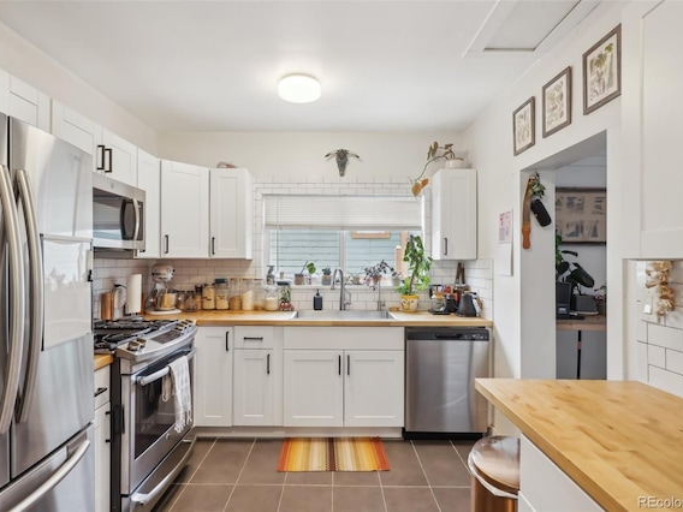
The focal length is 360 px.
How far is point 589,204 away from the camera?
3.16 meters

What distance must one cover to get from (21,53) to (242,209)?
1660 mm

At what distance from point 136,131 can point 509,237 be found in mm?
3096

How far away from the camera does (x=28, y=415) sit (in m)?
1.10

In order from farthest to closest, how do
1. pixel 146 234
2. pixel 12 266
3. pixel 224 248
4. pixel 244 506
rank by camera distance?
pixel 224 248, pixel 146 234, pixel 244 506, pixel 12 266

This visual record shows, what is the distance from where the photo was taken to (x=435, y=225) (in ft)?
10.9

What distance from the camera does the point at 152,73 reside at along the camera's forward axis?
7.63 ft

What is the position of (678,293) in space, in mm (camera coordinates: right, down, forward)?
(1201, 135, 1338)

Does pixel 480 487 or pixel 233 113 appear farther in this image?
pixel 233 113

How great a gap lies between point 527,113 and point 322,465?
263 centimetres

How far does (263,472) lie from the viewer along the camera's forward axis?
2360 mm

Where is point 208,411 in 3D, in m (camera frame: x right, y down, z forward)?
(-1.01, 1.18, 2.73)

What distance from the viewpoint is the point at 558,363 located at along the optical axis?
9.68ft

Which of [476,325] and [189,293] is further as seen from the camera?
[189,293]

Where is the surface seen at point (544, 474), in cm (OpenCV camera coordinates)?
(55, 60, 101)

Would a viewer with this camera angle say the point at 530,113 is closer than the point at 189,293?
Yes

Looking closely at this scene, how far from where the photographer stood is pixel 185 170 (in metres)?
3.01

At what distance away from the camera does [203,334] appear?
274 centimetres

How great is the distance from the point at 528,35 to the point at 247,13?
1.46m

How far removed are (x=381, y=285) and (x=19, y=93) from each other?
9.17 ft

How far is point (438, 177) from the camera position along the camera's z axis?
321 centimetres

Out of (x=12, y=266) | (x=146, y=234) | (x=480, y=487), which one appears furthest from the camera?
(x=146, y=234)

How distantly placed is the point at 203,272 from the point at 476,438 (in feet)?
8.88
